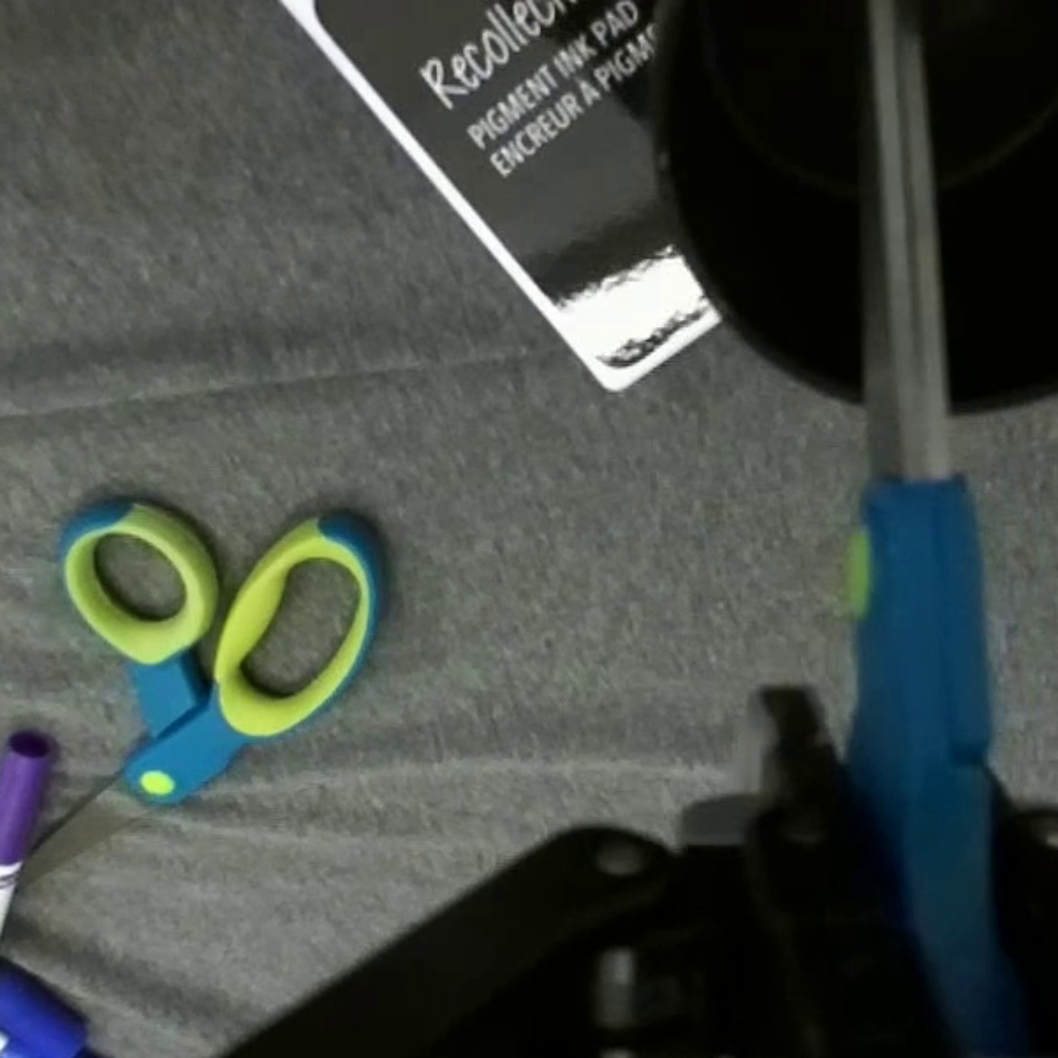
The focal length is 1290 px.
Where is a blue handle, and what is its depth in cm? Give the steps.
Position in the image: (918, 754)
Opposite edges: (850, 779), (988, 765)
Size in the image = sqrt((988 - 850)**2 + (779 - 765)**2) = 139 px
Real size ~ 1.6 cm
Distance = focal length * real size / size in the image = 1290 * 1.6 / 139 = 14.8 cm
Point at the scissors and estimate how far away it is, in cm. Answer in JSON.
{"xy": [205, 710], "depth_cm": 38.4}
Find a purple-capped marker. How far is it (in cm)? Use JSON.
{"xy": [25, 763], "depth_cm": 39.8}
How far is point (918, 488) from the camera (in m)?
0.142
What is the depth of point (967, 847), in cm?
13.0
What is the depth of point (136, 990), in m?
0.474
